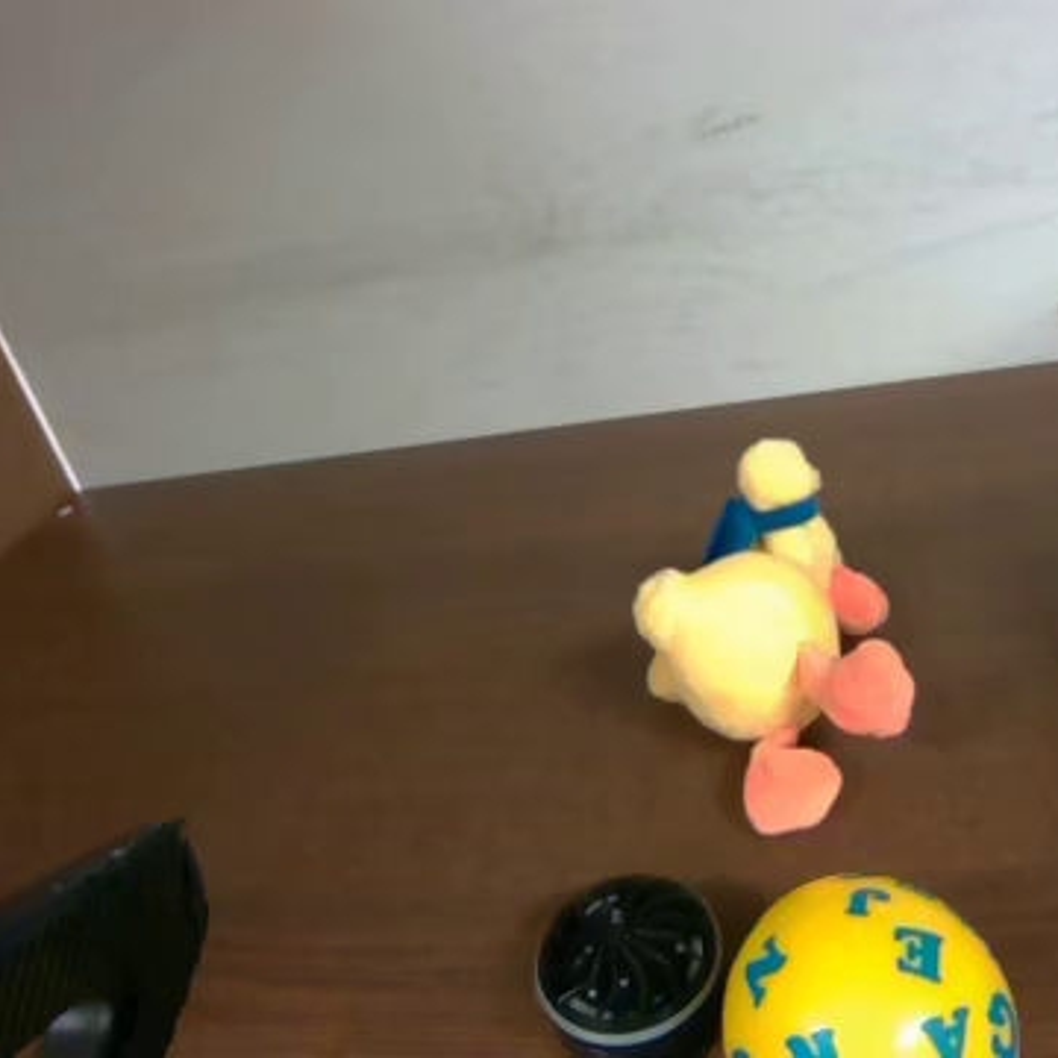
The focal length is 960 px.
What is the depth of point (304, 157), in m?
0.585
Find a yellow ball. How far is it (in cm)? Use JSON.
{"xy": [868, 980], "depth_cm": 20.8}
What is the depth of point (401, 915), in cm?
31.4
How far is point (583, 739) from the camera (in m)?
0.374
